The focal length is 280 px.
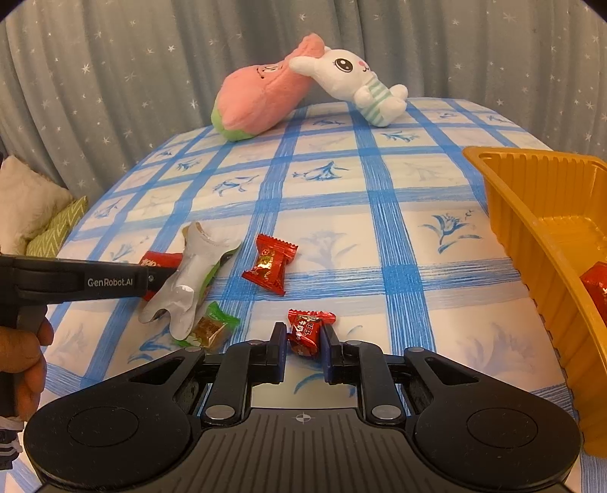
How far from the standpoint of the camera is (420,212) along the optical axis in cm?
24.2

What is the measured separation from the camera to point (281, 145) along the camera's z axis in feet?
1.346

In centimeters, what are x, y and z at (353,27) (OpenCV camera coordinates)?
(11.3, -52.5, 46.7)

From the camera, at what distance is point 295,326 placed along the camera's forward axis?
14.0cm

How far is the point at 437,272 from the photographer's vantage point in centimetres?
19.1

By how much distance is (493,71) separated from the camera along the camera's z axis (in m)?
0.488

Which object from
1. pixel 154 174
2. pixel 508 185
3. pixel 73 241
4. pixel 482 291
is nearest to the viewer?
pixel 482 291

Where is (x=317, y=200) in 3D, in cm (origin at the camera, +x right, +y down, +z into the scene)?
(1.5, -6.2, 28.1)

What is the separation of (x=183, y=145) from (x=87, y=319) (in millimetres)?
447

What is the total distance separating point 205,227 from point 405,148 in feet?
0.880

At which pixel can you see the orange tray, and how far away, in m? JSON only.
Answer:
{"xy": [503, 212], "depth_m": 0.170}

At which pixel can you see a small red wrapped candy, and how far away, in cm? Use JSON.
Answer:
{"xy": [306, 331], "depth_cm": 13.8}

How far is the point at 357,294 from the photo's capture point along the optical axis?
19.1 cm

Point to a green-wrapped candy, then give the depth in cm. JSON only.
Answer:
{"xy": [209, 327], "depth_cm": 17.5}

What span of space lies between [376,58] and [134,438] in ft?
2.415

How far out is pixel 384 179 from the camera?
28.8 cm

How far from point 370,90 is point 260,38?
41.9 centimetres

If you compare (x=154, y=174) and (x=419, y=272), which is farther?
(x=154, y=174)

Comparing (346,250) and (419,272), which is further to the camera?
(346,250)

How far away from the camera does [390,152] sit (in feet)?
1.099
